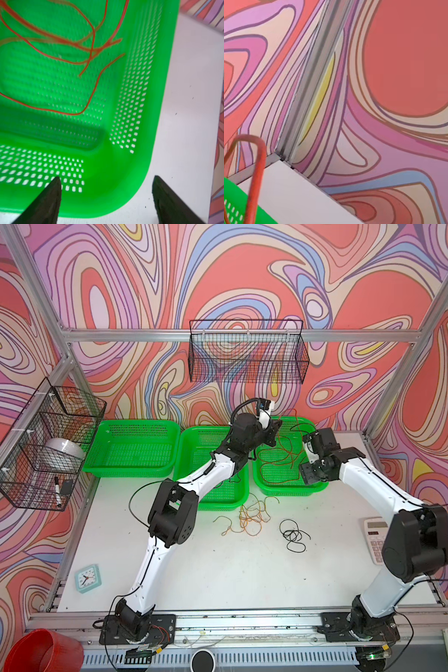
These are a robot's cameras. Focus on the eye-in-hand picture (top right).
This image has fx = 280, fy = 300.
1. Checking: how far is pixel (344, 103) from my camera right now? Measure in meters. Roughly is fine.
About 0.60 meters.
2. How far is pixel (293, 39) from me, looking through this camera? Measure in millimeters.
About 513 millimeters.
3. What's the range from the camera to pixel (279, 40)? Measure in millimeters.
About 474 millimeters.
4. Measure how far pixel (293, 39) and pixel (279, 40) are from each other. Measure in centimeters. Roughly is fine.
About 4 centimeters.
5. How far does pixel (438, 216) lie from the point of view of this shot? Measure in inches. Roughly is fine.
About 22 inches.
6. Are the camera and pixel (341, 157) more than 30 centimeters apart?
Yes.
